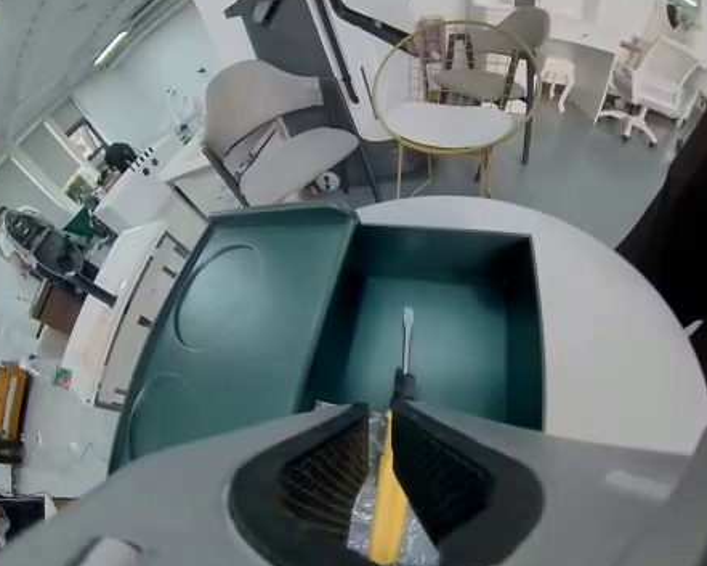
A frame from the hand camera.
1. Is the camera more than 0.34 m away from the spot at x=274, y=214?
no
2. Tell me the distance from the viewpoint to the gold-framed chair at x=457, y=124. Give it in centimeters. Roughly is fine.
64 cm
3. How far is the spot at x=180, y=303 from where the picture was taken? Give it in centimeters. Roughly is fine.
17 cm
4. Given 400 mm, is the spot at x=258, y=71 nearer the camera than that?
no
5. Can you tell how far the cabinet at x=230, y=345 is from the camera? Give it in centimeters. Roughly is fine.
14 cm
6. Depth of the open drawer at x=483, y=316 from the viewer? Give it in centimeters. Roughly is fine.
16 cm
